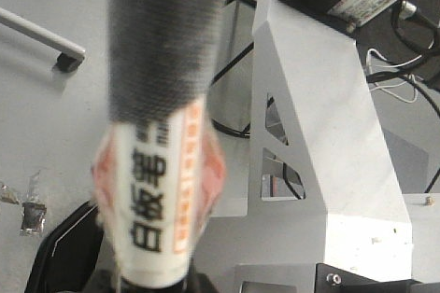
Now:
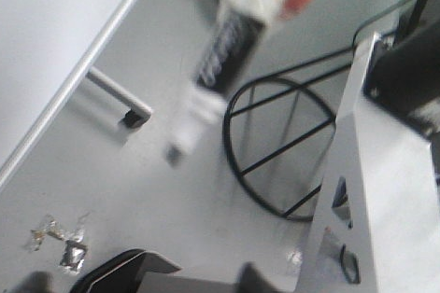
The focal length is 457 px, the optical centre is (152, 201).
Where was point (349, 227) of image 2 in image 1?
[286, 143]
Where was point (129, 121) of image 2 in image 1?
[63, 65]
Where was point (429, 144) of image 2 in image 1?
[354, 41]
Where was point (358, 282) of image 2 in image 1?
[304, 196]
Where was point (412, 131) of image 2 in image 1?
[334, 30]
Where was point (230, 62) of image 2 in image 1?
moved
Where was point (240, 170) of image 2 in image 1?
hidden
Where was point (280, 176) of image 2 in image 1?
[231, 94]
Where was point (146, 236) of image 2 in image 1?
hidden
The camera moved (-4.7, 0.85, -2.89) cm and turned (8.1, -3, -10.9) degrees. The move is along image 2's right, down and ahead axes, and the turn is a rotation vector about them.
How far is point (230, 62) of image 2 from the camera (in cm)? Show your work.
Match in image 1: it moved, so can't triangulate
Depth by eye: about 15.9 cm
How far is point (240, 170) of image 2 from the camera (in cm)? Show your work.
Match in image 1: hidden, so can't triangulate
Depth by eye: about 135.9 cm
